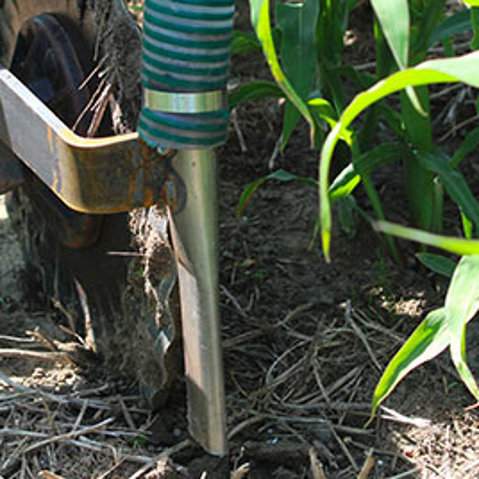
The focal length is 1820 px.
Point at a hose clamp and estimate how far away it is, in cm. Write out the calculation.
Pixel: (184, 102)
Endpoints: (143, 100), (227, 102)
Size in pixels = √((227 − 143)² + (102 − 100)²) = 84 px
Actual size ≈ 6.9 cm
Depth = focal length × actual size / size in pixels = 1820 × 6.9 / 84 = 149.5 cm
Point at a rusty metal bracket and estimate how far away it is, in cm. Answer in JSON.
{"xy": [49, 134], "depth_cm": 157.4}
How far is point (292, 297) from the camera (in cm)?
187.2
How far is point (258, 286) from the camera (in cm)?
188.7
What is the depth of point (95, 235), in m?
1.741
